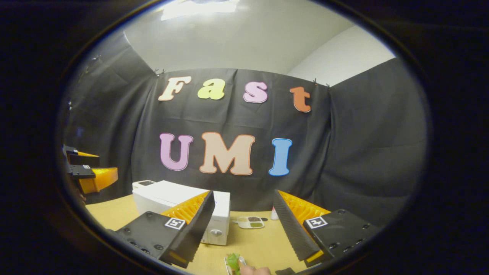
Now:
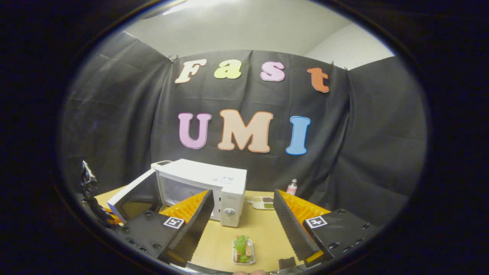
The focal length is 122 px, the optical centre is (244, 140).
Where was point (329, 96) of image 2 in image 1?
[310, 115]
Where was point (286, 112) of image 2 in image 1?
[268, 134]
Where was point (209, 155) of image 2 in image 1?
[191, 178]
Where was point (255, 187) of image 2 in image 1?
[239, 208]
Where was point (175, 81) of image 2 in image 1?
[159, 98]
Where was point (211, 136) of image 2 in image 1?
[193, 159]
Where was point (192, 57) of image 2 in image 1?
[178, 73]
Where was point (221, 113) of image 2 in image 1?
[203, 135]
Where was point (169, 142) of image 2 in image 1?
[150, 162]
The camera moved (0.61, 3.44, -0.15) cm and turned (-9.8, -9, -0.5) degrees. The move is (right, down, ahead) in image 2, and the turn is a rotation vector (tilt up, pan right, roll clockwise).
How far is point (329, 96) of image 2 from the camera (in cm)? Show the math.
In image 1: (310, 115)
Lens distortion: too large to triangulate
Depth by eye ≈ 76.1 cm
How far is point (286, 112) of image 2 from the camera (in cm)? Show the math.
In image 1: (268, 134)
Lens distortion: too large to triangulate
Depth by eye ≈ 82.6 cm
